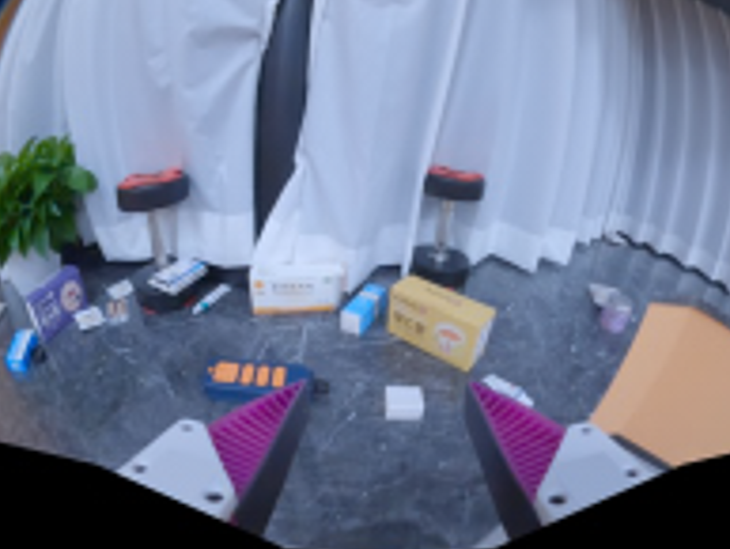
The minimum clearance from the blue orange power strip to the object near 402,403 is 9 centimeters.
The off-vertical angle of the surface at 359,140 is 1 degree.
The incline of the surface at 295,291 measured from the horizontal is 85 degrees.
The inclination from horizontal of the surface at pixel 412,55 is 81 degrees.
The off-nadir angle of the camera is 63 degrees.
